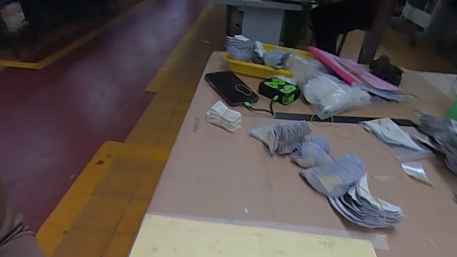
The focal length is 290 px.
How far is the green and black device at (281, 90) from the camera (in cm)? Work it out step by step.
Edges: (260, 82), (298, 98)
Real span across the view ≈ 10.3 cm
Span in pixels = √((298 − 260)² + (98 − 82)²) = 41 px
Depth = focal length × real span ÷ span in pixels = 290 × 10.3 ÷ 41 = 72.9 cm
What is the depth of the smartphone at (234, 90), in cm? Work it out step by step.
Edges: (204, 75), (257, 100)
Real span across the view ≈ 14.9 cm
Span in pixels = √((257 − 204)² + (100 − 75)²) = 59 px
Depth = focal length × real span ÷ span in pixels = 290 × 14.9 ÷ 59 = 73.2 cm
